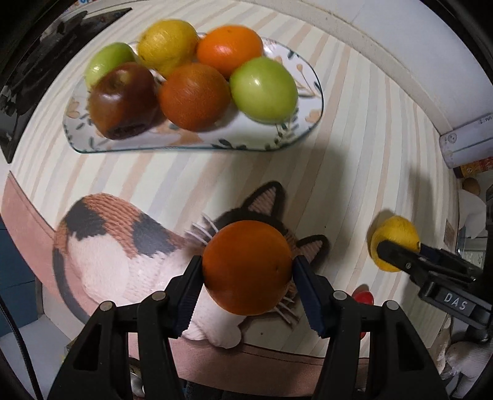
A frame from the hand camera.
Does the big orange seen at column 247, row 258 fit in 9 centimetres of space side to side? Yes
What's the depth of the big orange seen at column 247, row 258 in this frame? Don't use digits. Ten centimetres
